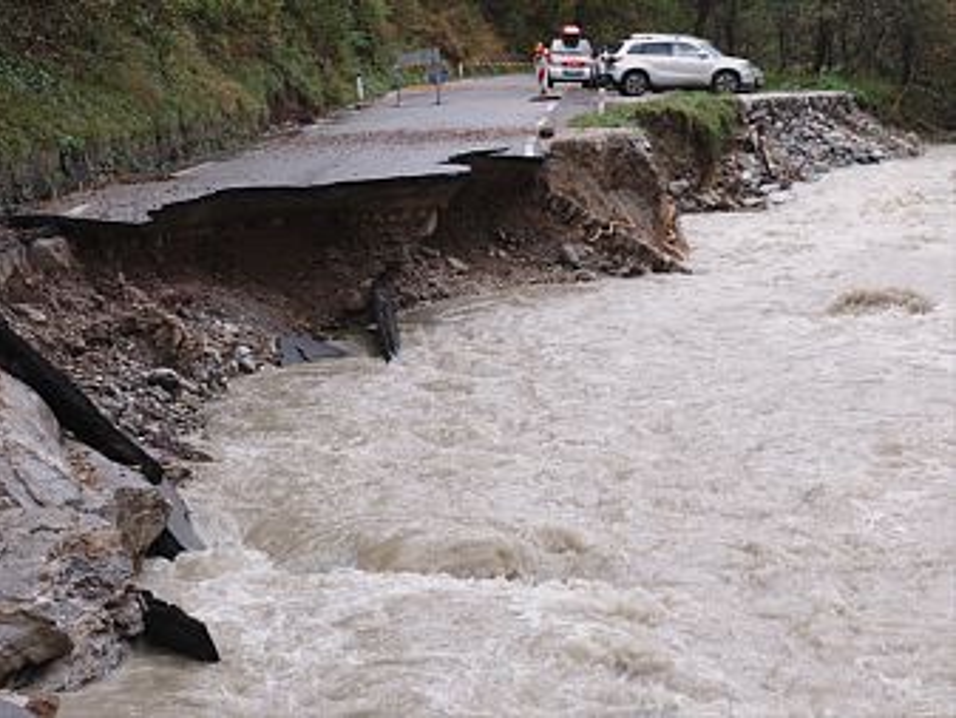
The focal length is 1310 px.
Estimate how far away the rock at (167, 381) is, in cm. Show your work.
Endpoints: (147, 373), (184, 388)
True size: about 37.1 cm
Size in the image = sqrt((184 - 147)^2 + (388 - 373)^2) = 40 px
Distance = focal length * true size / size in the image = 1310 * 37.1 / 40 = 1215.0 cm
